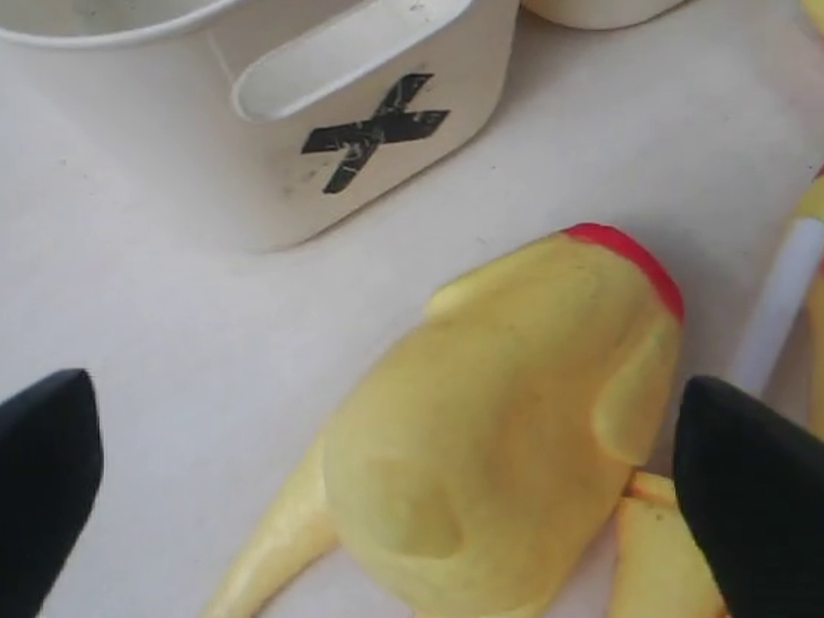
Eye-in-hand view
sideways + vertical offset from gripper axis to the whole rubber chicken at (477, 461)
=> 2.2 cm to the right; 4.7 cm down.
Determine whether the white tube is within 30 cm of the end-effector fingertips. (yes/no)
=> Yes.
Still short of the whole rubber chicken at (477, 461) after the jaws advance 2 cm straight ahead? (yes/no)
=> Yes.
